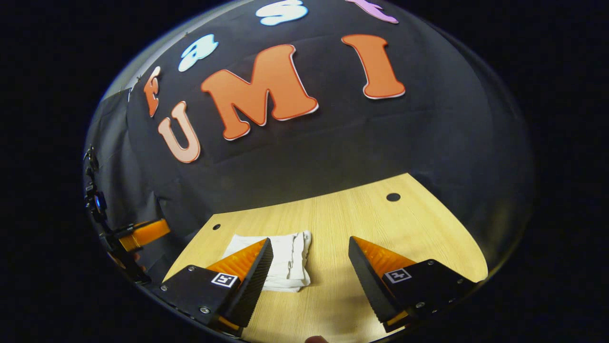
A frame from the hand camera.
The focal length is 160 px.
Behind the trousers @ 288,262, at a greater camera distance, sits point 221,90, by 7cm.
As the crow flies, point 221,90 to the trousers @ 288,262 is 66cm.
Point 328,290 and the table @ 371,219 differ in depth, and the closer of them is point 328,290.
The range from the camera to point 348,232 is 40cm.
